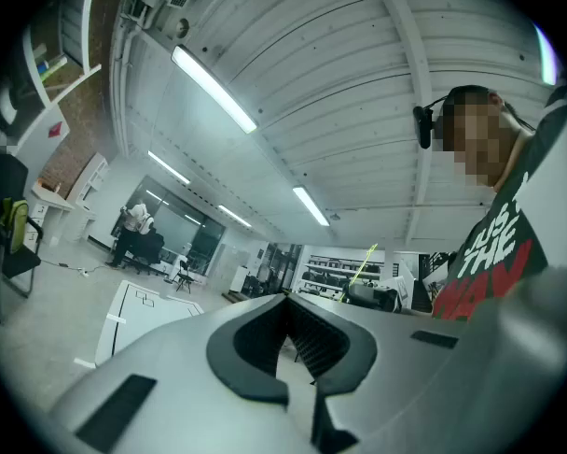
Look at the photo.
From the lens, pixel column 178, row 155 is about 2.48m away.
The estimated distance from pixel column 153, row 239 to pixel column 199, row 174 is 2.37m.
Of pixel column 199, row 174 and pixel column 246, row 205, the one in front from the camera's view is pixel column 199, row 174.
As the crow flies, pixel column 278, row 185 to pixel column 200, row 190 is 2.89m.
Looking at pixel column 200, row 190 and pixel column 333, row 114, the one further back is pixel column 200, row 190.
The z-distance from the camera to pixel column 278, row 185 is 2.78m.
